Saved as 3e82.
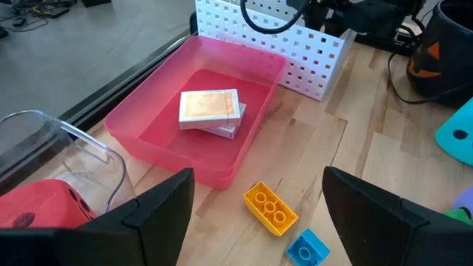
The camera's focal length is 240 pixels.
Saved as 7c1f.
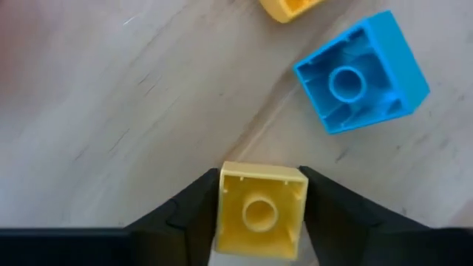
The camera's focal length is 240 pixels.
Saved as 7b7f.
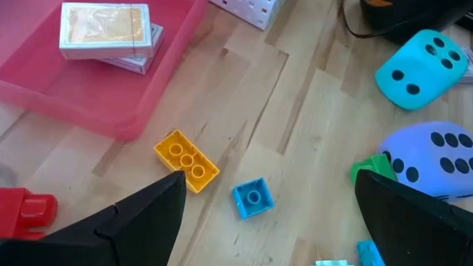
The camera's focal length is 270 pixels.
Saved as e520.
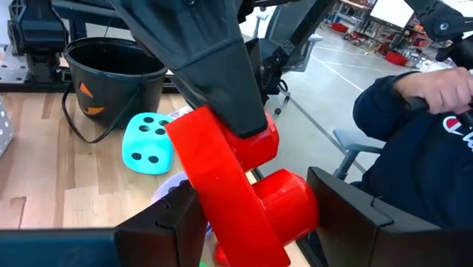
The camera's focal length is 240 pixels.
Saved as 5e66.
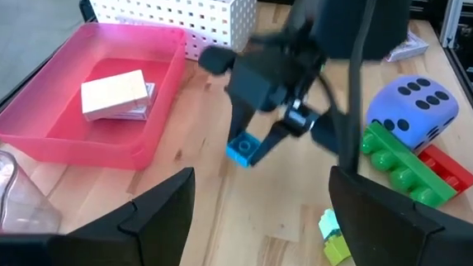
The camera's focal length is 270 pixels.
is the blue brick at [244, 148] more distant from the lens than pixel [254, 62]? Yes
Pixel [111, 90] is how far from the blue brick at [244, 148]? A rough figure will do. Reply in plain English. Just about 0.22 m.
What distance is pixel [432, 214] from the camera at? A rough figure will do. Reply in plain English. Roughly 0.07 m from the viewpoint.
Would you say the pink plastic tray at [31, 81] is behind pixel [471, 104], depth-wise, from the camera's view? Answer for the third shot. No
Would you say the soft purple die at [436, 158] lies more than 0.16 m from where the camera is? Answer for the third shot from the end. Yes
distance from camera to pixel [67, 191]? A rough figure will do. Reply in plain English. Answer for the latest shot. Estimated at 0.34 m.
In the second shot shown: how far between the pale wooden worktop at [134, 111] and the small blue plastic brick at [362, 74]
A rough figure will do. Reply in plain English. ~0.09 m
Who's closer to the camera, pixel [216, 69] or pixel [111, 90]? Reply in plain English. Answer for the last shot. That would be pixel [216, 69].
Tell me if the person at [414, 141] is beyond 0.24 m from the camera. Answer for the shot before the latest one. Yes
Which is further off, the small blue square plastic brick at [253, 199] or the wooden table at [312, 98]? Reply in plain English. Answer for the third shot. The wooden table, I'd say.
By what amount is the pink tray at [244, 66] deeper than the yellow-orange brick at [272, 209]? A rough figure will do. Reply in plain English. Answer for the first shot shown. Around 0.17 m deeper.
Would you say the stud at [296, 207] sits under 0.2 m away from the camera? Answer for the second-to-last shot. Yes
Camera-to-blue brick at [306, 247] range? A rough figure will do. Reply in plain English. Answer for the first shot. Close to 0.25 m.
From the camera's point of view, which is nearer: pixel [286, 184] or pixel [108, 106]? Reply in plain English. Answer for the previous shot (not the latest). That's pixel [286, 184].
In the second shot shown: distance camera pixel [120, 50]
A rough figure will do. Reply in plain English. Maybe 0.10 m.
